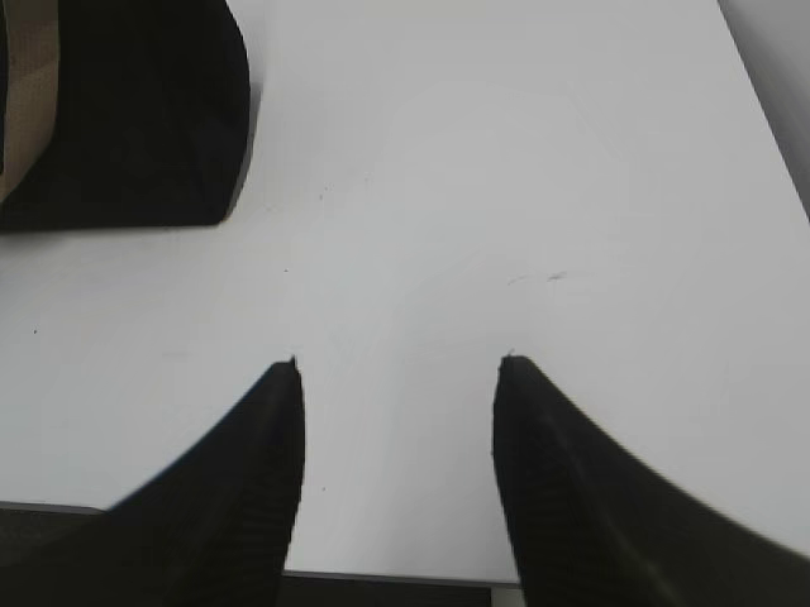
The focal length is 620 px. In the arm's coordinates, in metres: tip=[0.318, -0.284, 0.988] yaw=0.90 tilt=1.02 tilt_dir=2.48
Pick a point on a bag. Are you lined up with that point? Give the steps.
Bag: pixel (141, 114)
Where the gripper would land, going straight down: (403, 581)
Gap right in the picture: about -0.136 m
Gap up in the picture: about 0.218 m
Picture right, in the arm's axes = (cos(yaw), sin(yaw)) = (cos(0.90), sin(0.90)) = (0.622, 0.783)
Picture up, in the arm's axes = (-sin(yaw), cos(yaw)) = (-0.783, 0.622)
Move = gap right * picture right + gap up * picture up = -0.136 * (0.622, 0.783) + 0.218 * (-0.783, 0.622) = (-0.255, 0.029) m
Target = tip + move = (0.318, -0.284) + (-0.255, 0.029) = (0.063, -0.255) m
Distance to move = sqrt((-0.255)^2 + 0.029^2) = 0.257 m
Lined up (within 0.02 m)? 0.257 >= 0.02, so no
